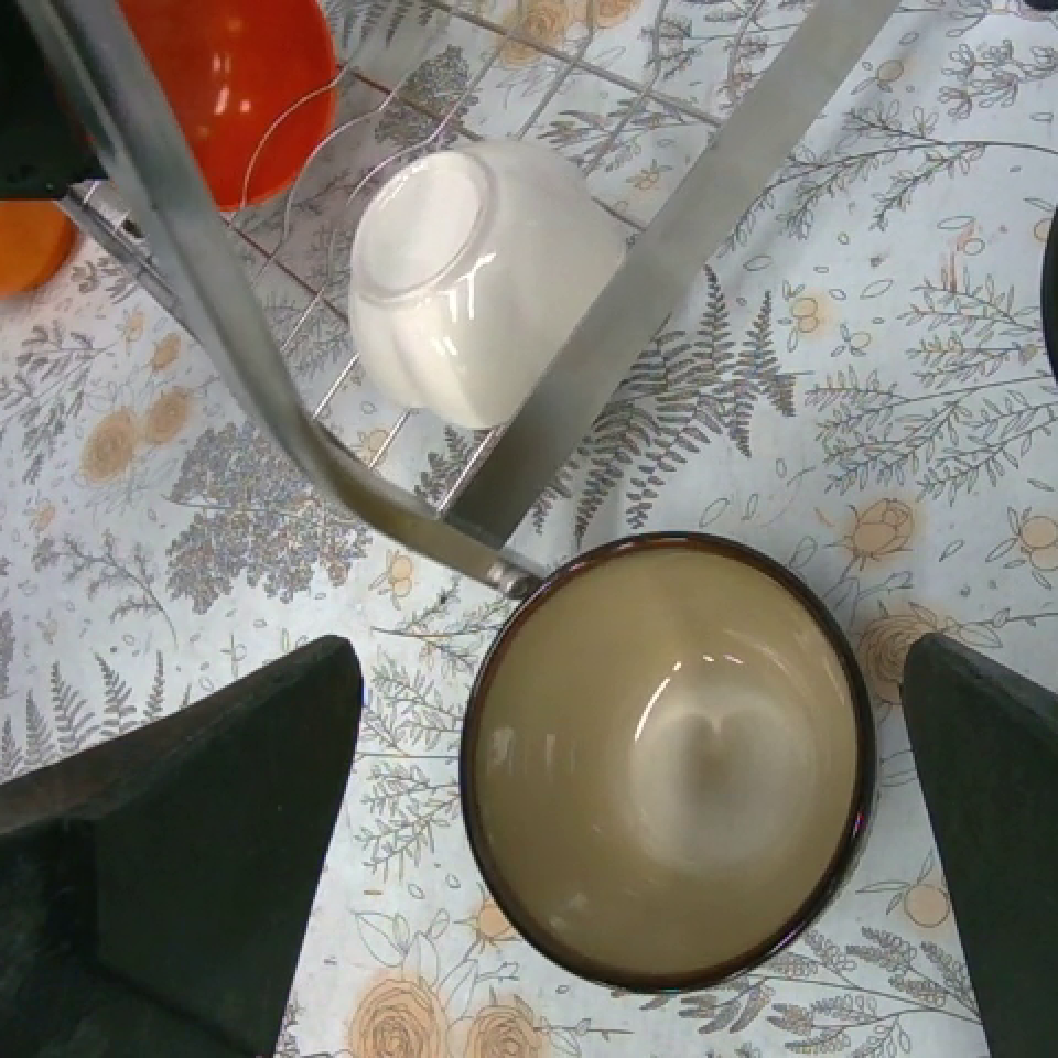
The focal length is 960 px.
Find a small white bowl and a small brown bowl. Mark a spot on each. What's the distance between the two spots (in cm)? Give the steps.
Small white bowl: pixel (486, 241), depth ≈ 27.6 cm
Small brown bowl: pixel (668, 726), depth ≈ 28.9 cm
Difference across the image ≈ 15.3 cm
Depth difference = 28.9 - 27.6 = 1.3 cm
Distance = √(difference across the image² + depth difference²) = √(15.3² + 1.3²) = 15.4 cm
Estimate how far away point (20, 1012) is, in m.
0.07
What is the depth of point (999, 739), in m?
0.11
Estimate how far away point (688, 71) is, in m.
0.38
